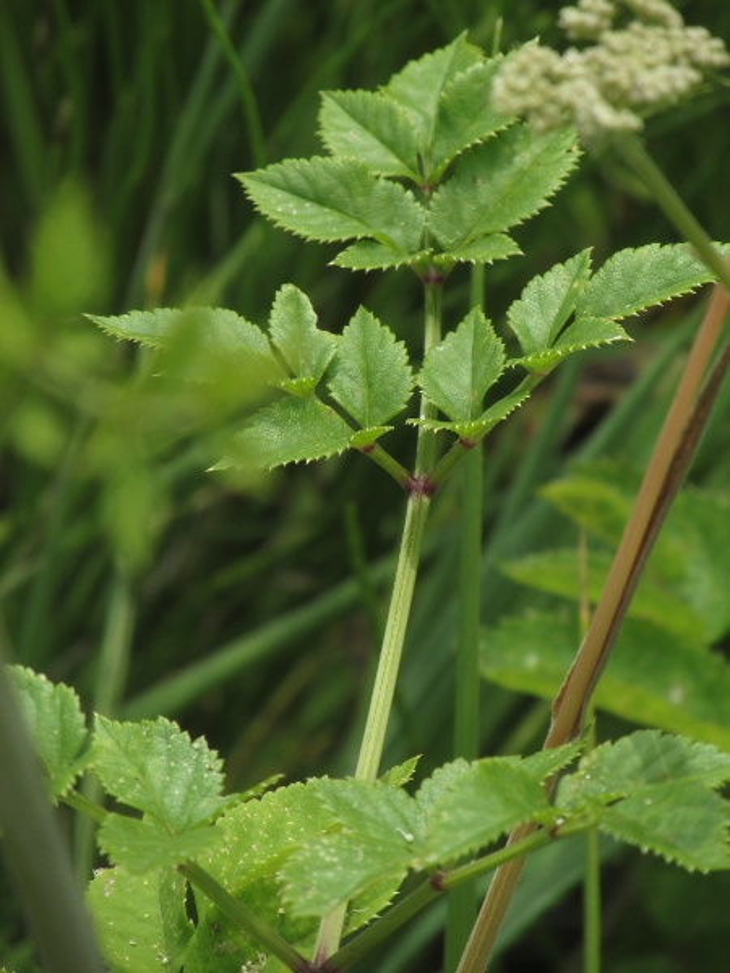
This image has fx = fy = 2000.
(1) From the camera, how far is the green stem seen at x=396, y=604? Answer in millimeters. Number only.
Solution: 415
